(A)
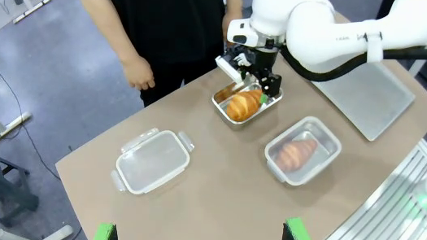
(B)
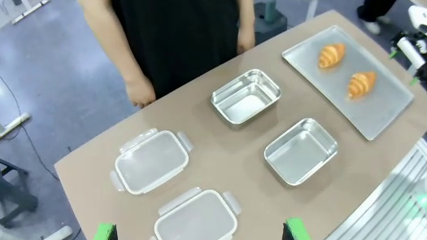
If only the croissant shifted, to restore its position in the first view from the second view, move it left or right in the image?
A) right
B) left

B)

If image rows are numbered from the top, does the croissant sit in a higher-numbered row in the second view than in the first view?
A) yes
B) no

B)

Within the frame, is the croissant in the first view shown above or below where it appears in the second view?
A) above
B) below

B)

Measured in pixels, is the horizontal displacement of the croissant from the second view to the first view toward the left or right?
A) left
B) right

A)

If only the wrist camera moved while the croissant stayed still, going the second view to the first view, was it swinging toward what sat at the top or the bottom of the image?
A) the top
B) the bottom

A)

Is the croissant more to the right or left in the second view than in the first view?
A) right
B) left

A)

